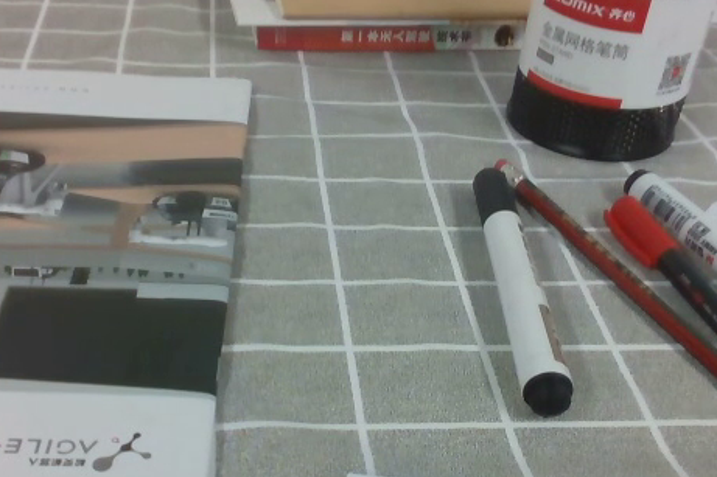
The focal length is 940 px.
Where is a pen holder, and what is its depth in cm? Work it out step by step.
Position in the image: (613, 44)
Edge pixels: (525, 39), (692, 77)
Apparent span = √((692 − 525)² + (77 − 39)²) = 171 px
Physical span ≈ 7.8 cm
Depth = focal length × physical span ÷ apparent span = 940 × 7.8 ÷ 171 = 42.9 cm
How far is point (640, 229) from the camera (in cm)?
38.9
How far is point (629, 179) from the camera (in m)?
0.419
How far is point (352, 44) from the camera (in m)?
0.528
